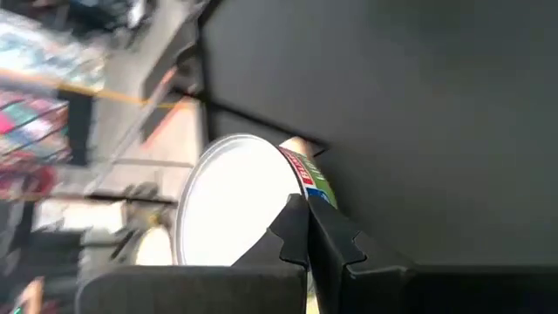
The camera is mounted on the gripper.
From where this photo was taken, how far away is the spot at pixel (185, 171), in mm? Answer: 2306 millimeters.
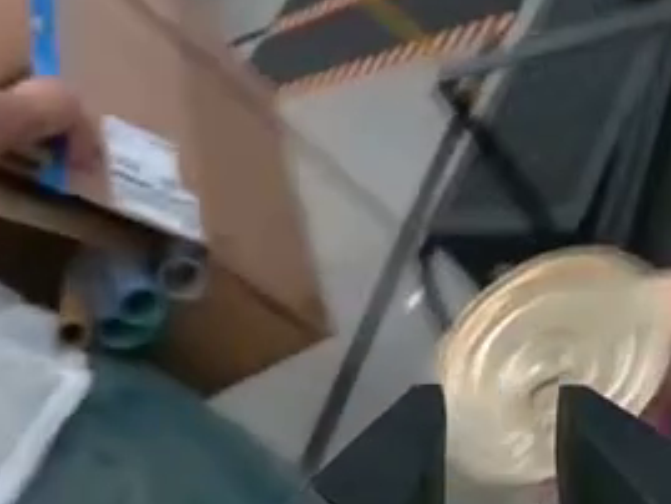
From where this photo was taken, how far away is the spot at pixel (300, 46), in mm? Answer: 3257 millimeters.
